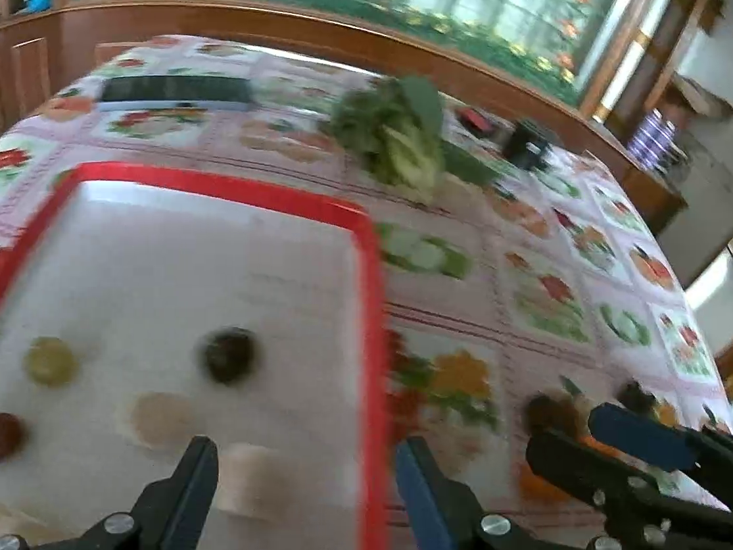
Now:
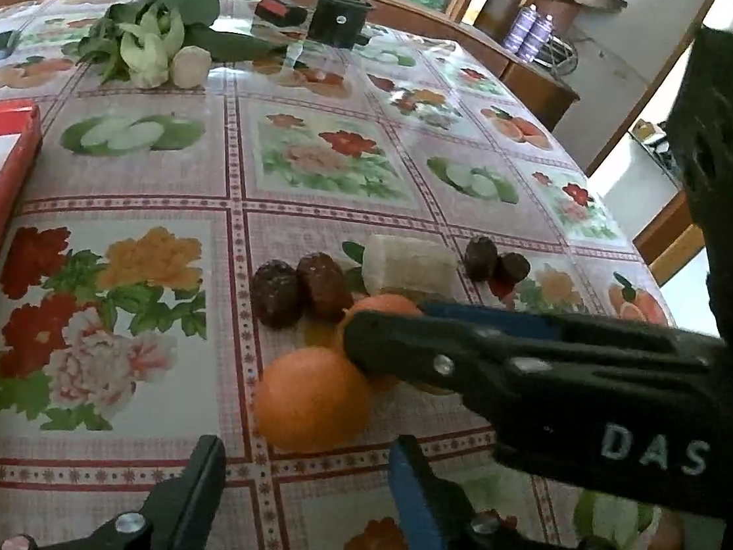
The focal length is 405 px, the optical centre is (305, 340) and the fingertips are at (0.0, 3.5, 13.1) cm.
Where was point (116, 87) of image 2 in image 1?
[390, 193]
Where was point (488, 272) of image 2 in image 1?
[633, 406]
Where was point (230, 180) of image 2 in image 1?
[499, 317]
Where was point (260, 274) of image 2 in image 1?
[531, 399]
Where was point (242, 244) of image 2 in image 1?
[510, 370]
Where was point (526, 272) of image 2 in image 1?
[653, 405]
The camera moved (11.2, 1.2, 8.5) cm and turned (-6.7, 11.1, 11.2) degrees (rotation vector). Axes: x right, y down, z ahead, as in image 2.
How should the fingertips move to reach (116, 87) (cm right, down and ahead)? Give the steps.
In image 1: (390, 193)
Lens distortion: too large to triangulate
Depth: about 21.8 cm
Right of the camera: about -13.2 cm
Down from the camera: about -17.6 cm
From the fingertips = (right, down, depth) - fingertips = (-13.2, -17.6, 21.8) - (0.0, 3.5, 13.1) = (-13.2, -21.1, 8.7) cm
Between the fingers? no
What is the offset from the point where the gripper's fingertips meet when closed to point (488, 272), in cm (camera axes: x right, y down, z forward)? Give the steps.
In image 1: (633, 406)
Lens distortion: too large to triangulate
Depth: about 20.1 cm
Right of the camera: about 9.9 cm
Down from the camera: about -3.7 cm
From the fingertips = (right, down, depth) - fingertips = (9.9, -3.7, 20.1) - (0.0, 3.5, 13.1) = (9.9, -7.2, 7.0) cm
Between the fingers? no
